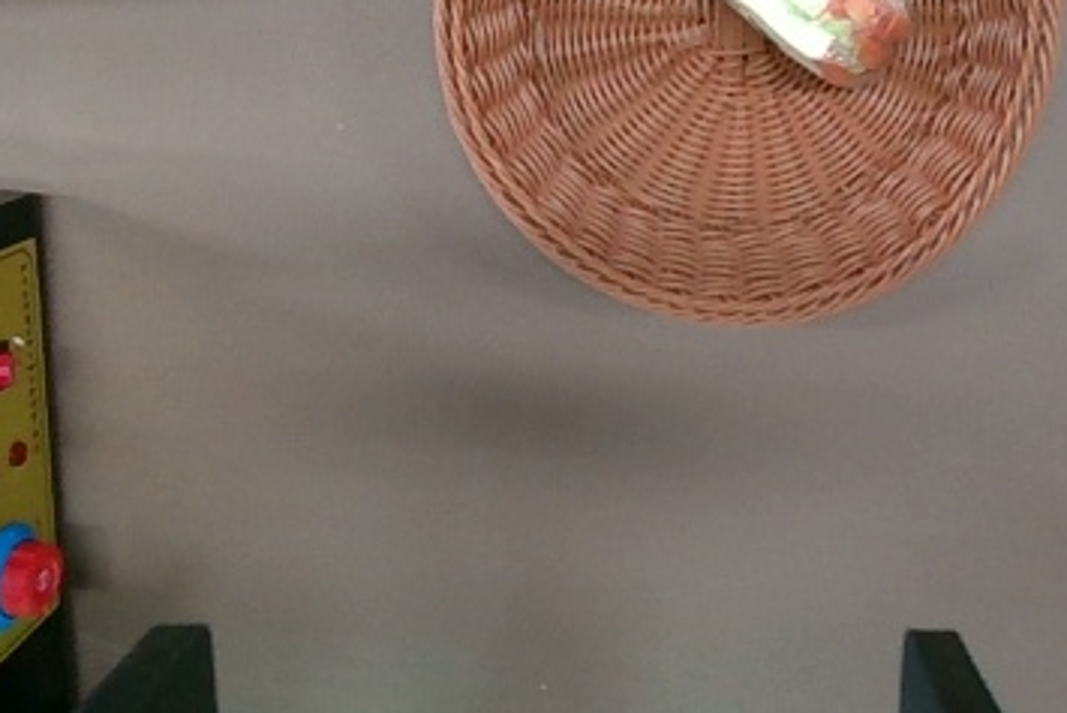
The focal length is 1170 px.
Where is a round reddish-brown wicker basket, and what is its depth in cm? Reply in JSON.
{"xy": [668, 157], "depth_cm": 61.1}
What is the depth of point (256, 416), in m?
0.679
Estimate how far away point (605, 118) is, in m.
0.608
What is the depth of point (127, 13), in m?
0.622
